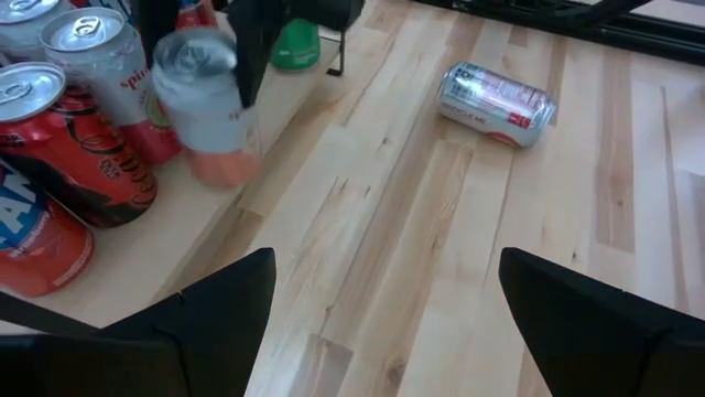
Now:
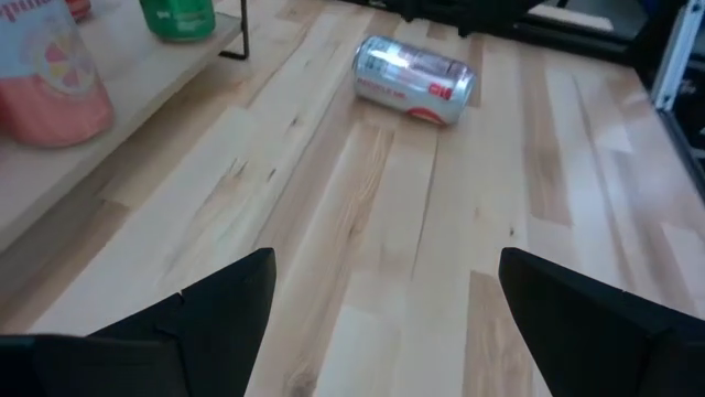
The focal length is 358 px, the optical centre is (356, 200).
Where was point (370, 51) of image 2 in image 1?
[456, 78]
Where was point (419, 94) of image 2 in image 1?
[498, 121]
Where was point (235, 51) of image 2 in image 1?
[331, 66]
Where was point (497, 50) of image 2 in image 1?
[581, 55]
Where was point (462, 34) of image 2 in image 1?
[545, 37]
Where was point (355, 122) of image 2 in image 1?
[437, 141]
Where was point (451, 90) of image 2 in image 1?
[529, 120]
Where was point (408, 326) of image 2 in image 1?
[477, 330]
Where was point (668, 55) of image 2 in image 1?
out of view
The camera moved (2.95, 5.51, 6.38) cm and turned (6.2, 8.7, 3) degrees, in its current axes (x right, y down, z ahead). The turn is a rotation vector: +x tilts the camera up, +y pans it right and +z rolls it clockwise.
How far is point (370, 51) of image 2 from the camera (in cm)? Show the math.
Same point in image 1: (456, 78)
Lens distortion: small
Corrected for the turn = (456, 78) rotated by (-6.2, -8.7, -3) degrees = (392, 119)
Shift in y = 119 - 51 = 68 px
Pixels from centre = 119 - 200 = -81 px
Depth = (focal length * move down - pixels from centre * move ahead) / shift = (358 * 5.51 - (-81) * 6.38) / 68 = (1972.58 - (-516.78)) / 68 = 2489.36 / 68 = 36.6 cm
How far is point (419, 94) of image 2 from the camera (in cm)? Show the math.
Same point in image 1: (498, 121)
Lens distortion: small
Corrected for the turn = (498, 121) rotated by (-6.2, -8.7, -3) degrees = (433, 158)
Shift in y = 158 - 94 = 64 px
Pixels from centre = 158 - 200 = -42 px
Depth = (focal length * move down - pixels from centre * move ahead) / shift = (358 * 5.51 - (-42) * 6.38) / 64 = (1972.58 - (-267.96)) / 64 = 2240.54 / 64 = 35.0 cm
